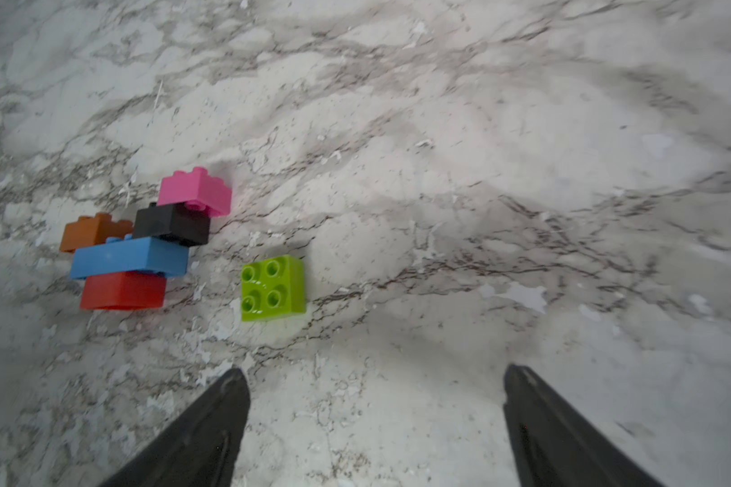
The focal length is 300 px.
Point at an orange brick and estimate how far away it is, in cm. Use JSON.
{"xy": [85, 232], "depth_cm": 20.8}
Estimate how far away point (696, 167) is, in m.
0.159
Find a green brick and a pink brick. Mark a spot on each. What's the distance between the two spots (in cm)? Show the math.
Green brick: at (272, 279), depth ≈ 17.6 cm
Pink brick: at (194, 189), depth ≈ 19.7 cm
Gap across the image ≈ 7.7 cm
Depth gap = 19.7 − 17.6 = 2.1 cm
Total distance = √(gap across the image² + depth gap²) = √(7.7² + 2.1²) = 8.0 cm
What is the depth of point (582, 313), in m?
0.152
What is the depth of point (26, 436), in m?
0.209
